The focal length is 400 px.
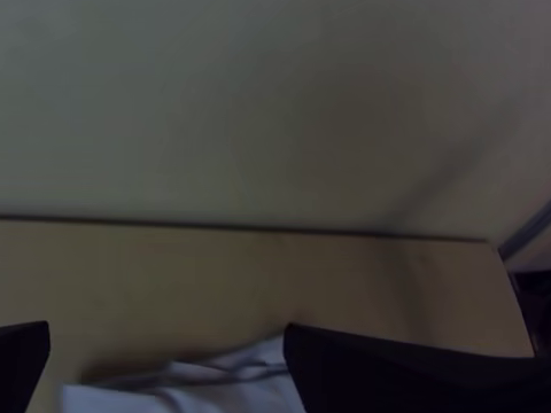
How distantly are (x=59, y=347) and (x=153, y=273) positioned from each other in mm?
146

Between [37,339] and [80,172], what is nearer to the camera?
[37,339]

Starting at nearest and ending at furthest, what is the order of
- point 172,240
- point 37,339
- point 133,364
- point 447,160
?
point 37,339 → point 133,364 → point 172,240 → point 447,160

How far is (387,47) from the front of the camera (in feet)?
1.281

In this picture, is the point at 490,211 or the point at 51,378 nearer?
the point at 51,378

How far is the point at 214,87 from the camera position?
0.374 meters

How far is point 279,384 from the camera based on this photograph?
429mm

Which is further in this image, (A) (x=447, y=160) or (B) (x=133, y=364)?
(A) (x=447, y=160)

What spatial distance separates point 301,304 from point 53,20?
453 mm

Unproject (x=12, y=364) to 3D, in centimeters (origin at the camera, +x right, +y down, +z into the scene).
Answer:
(-5.5, 3.5, 6.7)

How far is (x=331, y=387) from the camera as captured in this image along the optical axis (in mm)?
84

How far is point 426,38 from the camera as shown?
39.2cm

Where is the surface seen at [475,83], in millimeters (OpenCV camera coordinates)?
(274, -160, 459)

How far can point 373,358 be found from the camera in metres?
0.071

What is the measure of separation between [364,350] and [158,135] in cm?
36.5

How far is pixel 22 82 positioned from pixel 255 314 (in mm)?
380

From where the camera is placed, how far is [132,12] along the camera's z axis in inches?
11.28

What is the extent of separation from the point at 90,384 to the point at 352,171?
412 millimetres

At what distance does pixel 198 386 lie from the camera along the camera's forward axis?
1.271 ft

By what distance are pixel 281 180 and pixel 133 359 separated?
0.918 ft

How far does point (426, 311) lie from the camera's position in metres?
0.646

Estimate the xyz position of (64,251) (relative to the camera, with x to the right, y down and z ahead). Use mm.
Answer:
(-242, 52, 412)

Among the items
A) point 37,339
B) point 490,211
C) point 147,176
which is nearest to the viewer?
point 37,339
